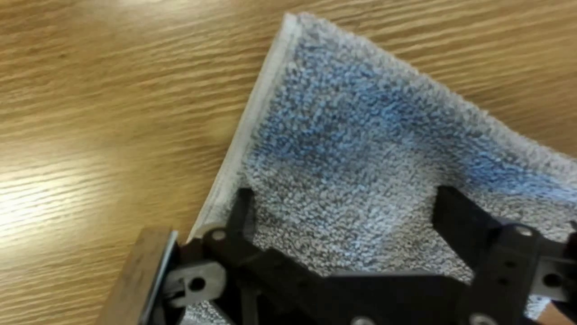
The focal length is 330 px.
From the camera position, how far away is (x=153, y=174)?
15.7cm

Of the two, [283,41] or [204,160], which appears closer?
[283,41]

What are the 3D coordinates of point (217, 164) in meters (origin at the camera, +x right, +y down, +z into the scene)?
(-0.034, 0.000, 0.155)

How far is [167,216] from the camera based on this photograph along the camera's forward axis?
0.164 metres

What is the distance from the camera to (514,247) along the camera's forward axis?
0.104 m

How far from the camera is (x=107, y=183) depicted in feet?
0.521

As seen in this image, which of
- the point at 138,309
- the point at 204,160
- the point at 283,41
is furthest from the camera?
the point at 204,160

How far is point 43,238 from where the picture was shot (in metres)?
0.170

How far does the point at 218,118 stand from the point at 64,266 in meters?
0.118

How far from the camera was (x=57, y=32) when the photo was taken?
136 mm

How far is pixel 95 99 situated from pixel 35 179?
5.3cm

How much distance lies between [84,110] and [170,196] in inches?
2.10

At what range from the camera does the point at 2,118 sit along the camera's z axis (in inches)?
5.86

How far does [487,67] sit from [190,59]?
0.125m

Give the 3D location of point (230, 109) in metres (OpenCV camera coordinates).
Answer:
(-0.027, -0.024, 0.146)

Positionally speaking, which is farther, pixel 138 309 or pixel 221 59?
pixel 221 59

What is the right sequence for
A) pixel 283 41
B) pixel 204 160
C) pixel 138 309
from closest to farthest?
pixel 138 309
pixel 283 41
pixel 204 160

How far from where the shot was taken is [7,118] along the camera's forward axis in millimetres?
149

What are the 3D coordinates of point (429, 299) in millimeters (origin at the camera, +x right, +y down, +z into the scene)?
(36, 35, 86)

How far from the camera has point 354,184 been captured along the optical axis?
0.506 feet

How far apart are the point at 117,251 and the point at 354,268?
122mm

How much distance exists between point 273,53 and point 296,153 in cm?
4.4

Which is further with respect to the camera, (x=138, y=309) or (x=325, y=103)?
(x=325, y=103)
